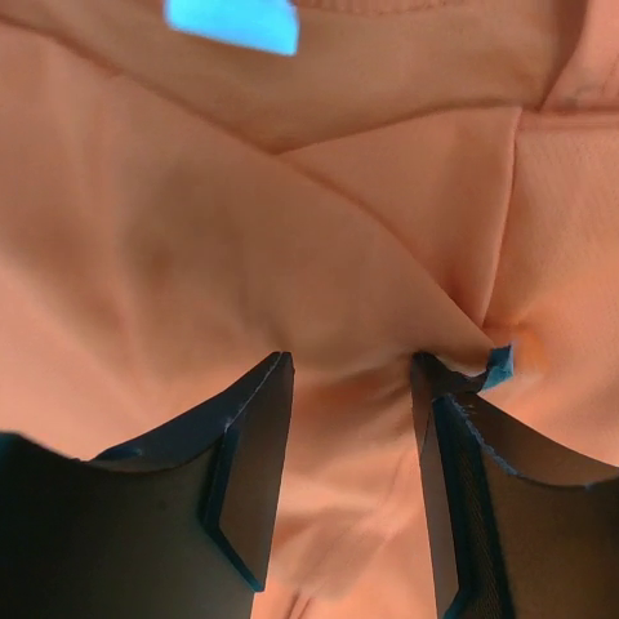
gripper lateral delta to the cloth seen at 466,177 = 27 mm right
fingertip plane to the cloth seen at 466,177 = 16 mm
